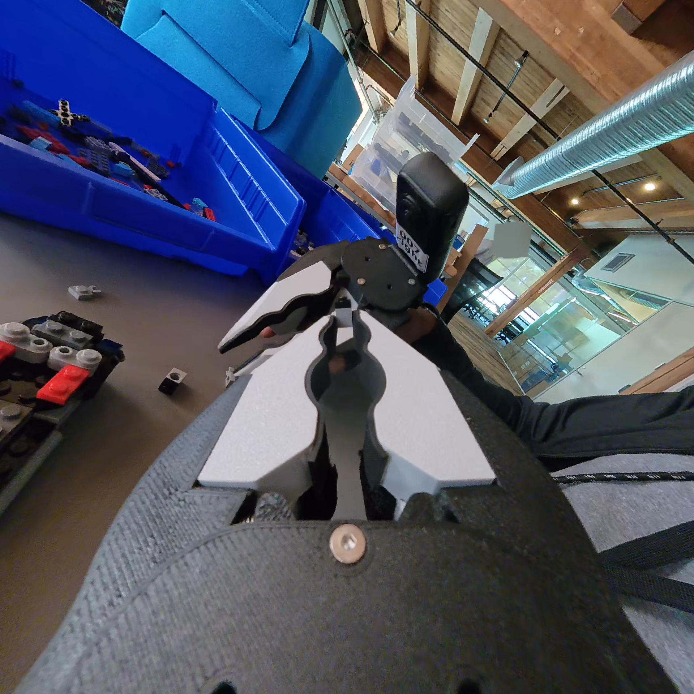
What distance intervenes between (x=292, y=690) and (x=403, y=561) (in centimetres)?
2.1

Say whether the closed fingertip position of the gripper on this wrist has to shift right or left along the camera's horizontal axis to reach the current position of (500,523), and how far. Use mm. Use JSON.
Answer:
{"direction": "right", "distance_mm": 30}

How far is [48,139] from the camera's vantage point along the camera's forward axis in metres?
0.26

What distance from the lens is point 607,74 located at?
2.58 meters

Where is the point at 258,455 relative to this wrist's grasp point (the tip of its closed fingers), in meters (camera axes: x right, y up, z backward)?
(-0.021, -0.042, 0.083)

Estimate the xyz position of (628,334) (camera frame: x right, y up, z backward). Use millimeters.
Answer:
(4182, 190, -4322)

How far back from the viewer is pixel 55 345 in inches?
4.74

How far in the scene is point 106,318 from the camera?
0.18 meters

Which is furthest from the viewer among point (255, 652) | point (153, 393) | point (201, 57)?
point (201, 57)

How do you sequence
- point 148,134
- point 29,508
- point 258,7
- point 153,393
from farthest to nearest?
point 258,7 > point 148,134 > point 153,393 > point 29,508

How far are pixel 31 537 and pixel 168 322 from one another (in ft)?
0.44

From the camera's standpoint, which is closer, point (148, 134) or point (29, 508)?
point (29, 508)

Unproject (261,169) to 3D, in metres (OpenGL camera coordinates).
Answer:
(-0.093, 0.192, -0.315)

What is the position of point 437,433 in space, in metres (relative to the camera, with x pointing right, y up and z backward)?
(0.023, -0.022, -0.075)

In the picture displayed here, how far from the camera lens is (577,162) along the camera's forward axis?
3.16 meters

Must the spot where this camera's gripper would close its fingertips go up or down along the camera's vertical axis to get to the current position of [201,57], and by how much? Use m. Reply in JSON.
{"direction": "up", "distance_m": 0.420}

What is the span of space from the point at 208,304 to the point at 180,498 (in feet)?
0.71

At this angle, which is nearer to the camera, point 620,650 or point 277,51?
point 620,650

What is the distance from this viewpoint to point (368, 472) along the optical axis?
0.266ft

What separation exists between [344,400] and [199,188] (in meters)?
0.35

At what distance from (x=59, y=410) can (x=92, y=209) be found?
0.14 metres

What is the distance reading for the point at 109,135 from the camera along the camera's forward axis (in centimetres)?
34.2

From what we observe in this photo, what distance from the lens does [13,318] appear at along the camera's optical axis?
144 mm

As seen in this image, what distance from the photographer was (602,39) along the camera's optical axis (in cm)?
250.9

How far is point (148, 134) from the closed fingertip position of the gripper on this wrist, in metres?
0.44

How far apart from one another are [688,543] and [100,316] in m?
0.37

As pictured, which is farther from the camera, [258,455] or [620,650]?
[258,455]
